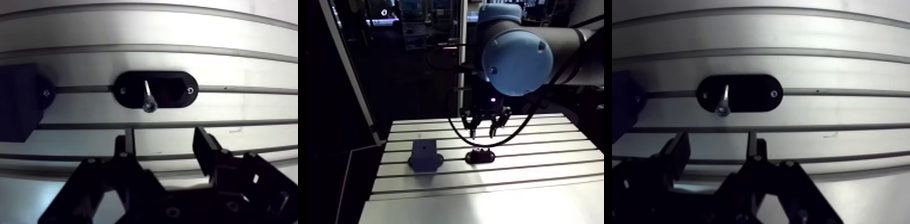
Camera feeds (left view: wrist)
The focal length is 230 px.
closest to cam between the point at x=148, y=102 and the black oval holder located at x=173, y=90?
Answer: The point at x=148, y=102
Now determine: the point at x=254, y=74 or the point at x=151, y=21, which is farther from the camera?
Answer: The point at x=254, y=74
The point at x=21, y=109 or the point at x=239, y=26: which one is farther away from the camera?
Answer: The point at x=239, y=26
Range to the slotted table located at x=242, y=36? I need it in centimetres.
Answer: 27.3 cm
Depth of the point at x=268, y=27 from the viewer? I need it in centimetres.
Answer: 27.2 cm
